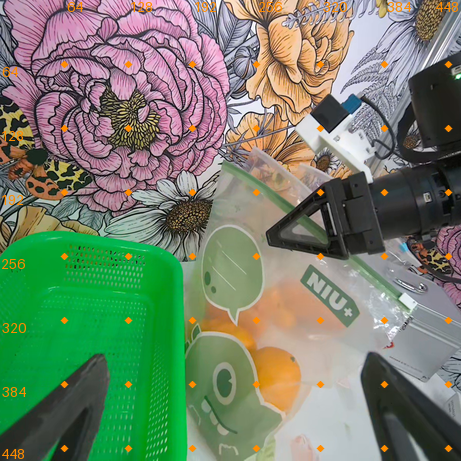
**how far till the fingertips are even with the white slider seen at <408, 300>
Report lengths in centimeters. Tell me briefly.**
Around 12.9cm to go.

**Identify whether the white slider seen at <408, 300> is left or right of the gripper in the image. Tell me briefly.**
Right for the white slider seen at <408, 300>.

